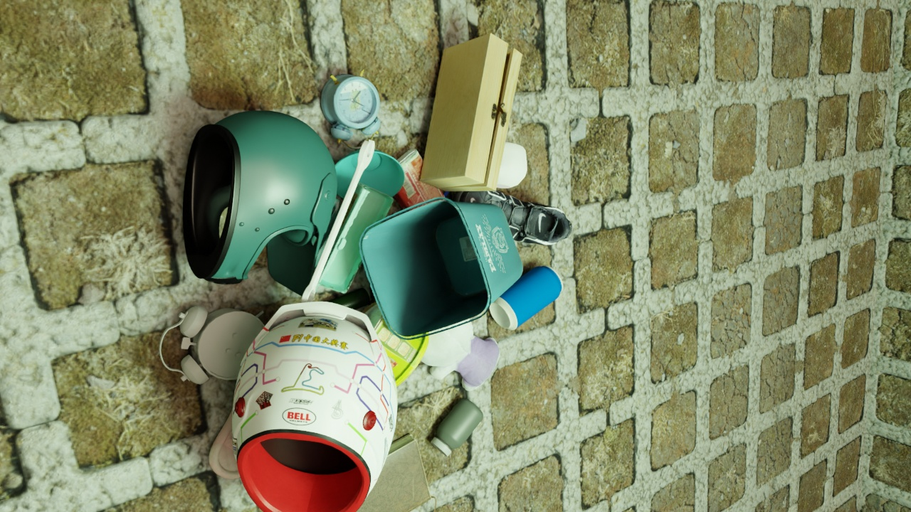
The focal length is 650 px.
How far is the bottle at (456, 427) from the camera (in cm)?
127.9
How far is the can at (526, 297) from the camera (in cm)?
132.0
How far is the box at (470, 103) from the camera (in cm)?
113.0
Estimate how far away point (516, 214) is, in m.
1.185
